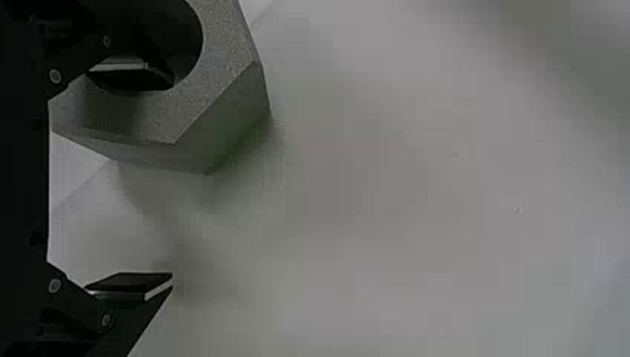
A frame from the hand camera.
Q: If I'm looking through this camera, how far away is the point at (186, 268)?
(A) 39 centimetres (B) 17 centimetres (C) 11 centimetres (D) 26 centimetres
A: (B) 17 centimetres
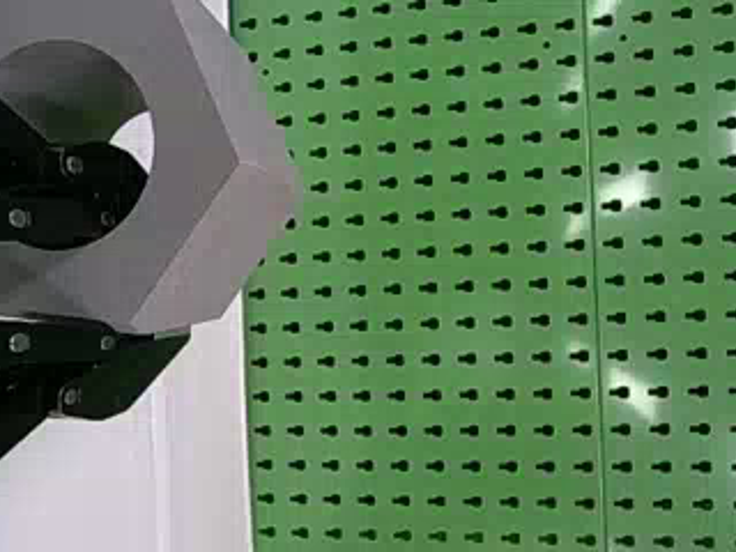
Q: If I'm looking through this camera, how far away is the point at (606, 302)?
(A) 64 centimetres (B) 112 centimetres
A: (A) 64 centimetres
